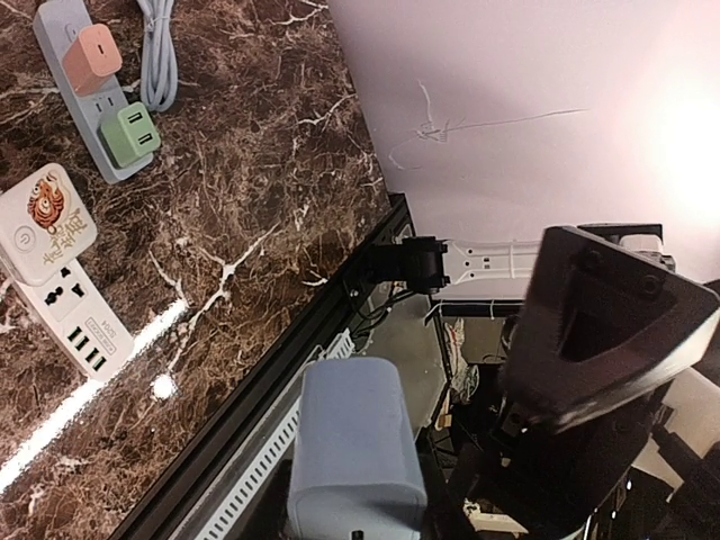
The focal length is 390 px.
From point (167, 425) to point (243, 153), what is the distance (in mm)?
309

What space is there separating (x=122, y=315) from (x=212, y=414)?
148 mm

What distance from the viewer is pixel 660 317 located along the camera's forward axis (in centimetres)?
7.8

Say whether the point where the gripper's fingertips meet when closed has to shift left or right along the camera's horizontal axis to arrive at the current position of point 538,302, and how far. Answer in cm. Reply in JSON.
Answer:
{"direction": "right", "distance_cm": 4.5}

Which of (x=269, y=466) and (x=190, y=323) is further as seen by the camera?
(x=269, y=466)

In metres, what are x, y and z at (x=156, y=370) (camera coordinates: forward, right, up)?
(0.323, -0.181, -0.093)

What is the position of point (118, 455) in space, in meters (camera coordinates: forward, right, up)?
(0.276, -0.208, -0.165)

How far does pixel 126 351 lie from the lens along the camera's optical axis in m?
0.269

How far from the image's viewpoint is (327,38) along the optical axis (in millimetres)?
577

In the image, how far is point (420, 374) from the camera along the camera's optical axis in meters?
0.854

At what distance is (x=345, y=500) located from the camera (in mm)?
64

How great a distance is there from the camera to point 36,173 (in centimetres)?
16.2

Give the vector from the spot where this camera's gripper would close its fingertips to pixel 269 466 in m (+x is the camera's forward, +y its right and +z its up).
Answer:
(0.346, -0.105, -0.192)

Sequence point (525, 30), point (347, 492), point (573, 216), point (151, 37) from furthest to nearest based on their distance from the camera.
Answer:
point (573, 216) → point (525, 30) → point (151, 37) → point (347, 492)

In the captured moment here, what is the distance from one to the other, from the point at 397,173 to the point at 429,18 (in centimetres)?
32.8

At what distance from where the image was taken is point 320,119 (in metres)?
0.556

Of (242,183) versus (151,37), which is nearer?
(151,37)

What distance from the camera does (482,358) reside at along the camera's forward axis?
374.6 cm

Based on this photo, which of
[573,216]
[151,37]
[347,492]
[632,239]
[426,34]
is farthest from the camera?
[573,216]

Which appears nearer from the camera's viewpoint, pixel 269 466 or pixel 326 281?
pixel 269 466

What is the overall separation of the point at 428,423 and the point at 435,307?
289 mm

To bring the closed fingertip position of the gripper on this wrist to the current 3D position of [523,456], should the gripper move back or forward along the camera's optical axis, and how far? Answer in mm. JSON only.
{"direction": "forward", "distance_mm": 56}

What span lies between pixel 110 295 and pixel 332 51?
52.8 cm

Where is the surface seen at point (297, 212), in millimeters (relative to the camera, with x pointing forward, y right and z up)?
(509, -71, 79)

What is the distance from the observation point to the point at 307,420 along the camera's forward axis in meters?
0.080

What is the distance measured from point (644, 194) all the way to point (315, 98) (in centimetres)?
62.5

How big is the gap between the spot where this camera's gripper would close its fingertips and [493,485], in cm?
8.1
